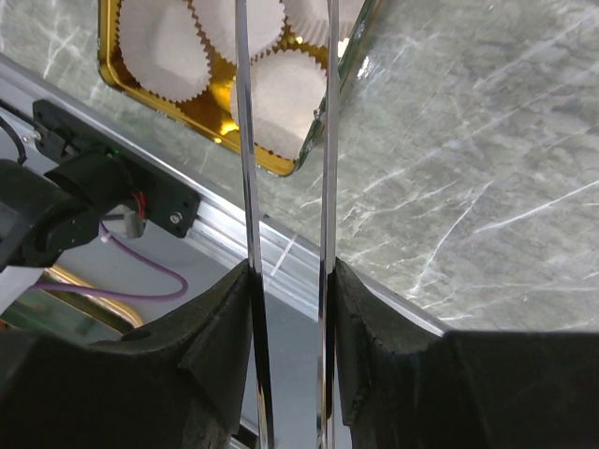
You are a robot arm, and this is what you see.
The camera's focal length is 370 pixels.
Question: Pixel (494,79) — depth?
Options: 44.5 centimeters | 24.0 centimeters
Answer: 24.0 centimeters

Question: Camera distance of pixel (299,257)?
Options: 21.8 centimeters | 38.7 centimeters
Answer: 38.7 centimeters

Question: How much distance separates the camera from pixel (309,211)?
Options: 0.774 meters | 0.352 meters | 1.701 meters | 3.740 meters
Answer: 0.352 meters

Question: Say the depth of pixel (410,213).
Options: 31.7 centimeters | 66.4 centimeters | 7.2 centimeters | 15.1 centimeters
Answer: 31.7 centimeters

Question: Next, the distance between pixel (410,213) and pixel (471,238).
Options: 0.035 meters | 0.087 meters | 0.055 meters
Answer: 0.055 meters

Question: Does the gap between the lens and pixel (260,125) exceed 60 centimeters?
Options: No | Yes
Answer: No

